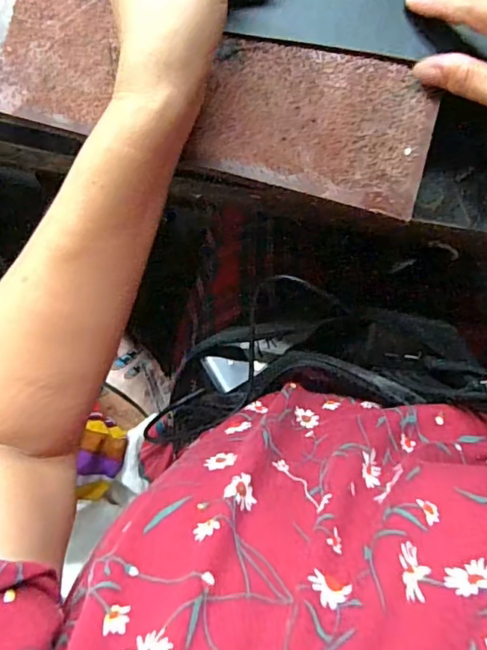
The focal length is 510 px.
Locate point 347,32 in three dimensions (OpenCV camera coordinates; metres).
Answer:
(0.064, -0.179, 0.288)

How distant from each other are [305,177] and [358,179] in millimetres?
31

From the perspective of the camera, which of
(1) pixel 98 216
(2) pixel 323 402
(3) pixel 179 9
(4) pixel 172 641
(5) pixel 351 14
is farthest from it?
(2) pixel 323 402

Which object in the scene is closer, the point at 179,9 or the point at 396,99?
the point at 179,9

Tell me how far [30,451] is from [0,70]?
0.23m

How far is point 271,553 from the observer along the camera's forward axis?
9.22 inches

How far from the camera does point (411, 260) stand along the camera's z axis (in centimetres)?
52.7

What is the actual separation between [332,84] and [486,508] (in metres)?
0.24

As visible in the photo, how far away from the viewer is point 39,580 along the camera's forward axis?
0.22 metres

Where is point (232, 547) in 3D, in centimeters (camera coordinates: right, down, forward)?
(-0.5, 8.9, 22.9)

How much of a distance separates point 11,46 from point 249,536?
307mm

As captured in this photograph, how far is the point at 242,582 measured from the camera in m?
0.22

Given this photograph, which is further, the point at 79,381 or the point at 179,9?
the point at 79,381

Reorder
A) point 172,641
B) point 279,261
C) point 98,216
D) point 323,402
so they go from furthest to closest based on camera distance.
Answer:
point 279,261, point 323,402, point 98,216, point 172,641

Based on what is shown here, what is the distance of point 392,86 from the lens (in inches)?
11.41

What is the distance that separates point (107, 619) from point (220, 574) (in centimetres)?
4.4

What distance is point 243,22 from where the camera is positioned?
0.946 feet

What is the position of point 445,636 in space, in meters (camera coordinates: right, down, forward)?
(0.067, 0.101, 0.192)

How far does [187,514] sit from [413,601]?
0.315 feet

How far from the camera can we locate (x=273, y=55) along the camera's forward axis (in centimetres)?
29.0

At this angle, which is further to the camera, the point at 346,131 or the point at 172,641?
the point at 346,131

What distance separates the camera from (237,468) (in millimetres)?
273

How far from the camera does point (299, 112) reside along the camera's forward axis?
0.29m
